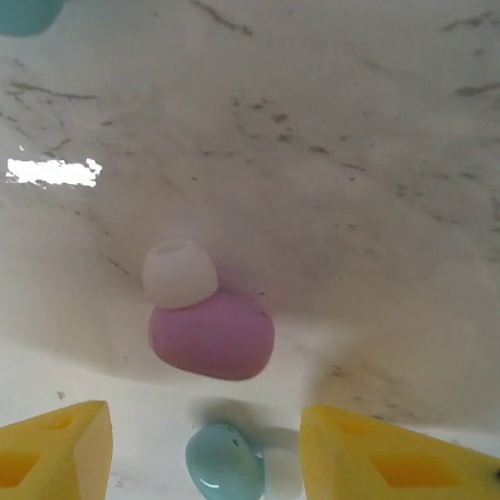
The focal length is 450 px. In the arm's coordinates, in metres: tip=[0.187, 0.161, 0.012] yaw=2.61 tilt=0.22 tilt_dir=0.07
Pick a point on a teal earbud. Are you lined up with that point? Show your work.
Teal earbud: at (227, 466)
Going straight down, the gripper lands at: (211, 394)
Gap right in the picture ~ 0.005 m
Gap up in the picture ~ -0.012 m
Picture right, in the arm's axes = (cos(yaw), sin(yaw)) = (cos(2.61), sin(2.61)) = (-0.862, 0.507)
Picture up, in the arm's axes = (-sin(yaw), cos(yaw)) = (-0.507, -0.862)
Move = gap right * picture right + gap up * picture up = 0.005 * (-0.862, 0.507) + (-0.012) * (-0.507, -0.862) = (0.002, 0.013) m
Goal = tip + move = (0.187, 0.161) + (0.002, 0.013) = (0.189, 0.174) m
Length of the move = sqrt(0.002**2 + 0.013**2) = 0.013 m
Lined up (within 0.02 m)? 0.013 < 0.02, so yes
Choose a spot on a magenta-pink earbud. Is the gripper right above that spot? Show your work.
Magenta-pink earbud: at (213, 328)
Going straight down, the gripper lands at: (211, 394)
Gap right in the picture ~ 0.001 m
Gap up in the picture ~ 0.031 m
Picture right, in the arm's axes = (cos(yaw), sin(yaw)) = (cos(2.61), sin(2.61)) = (-0.862, 0.507)
Picture up, in the arm's axes = (-sin(yaw), cos(yaw)) = (-0.507, -0.862)
Move = gap right * picture right + gap up * picture up = 0.001 * (-0.862, 0.507) + 0.031 * (-0.507, -0.862) = (-0.017, -0.026) m
Goal = tip + move = (0.187, 0.161) + (-0.017, -0.026) = (0.170, 0.135) m
Length of the move = sqrt((-0.017)**2 + (-0.026)**2) = 0.031 m
Lined up (within 0.02 m)? 0.031 >= 0.02, so no
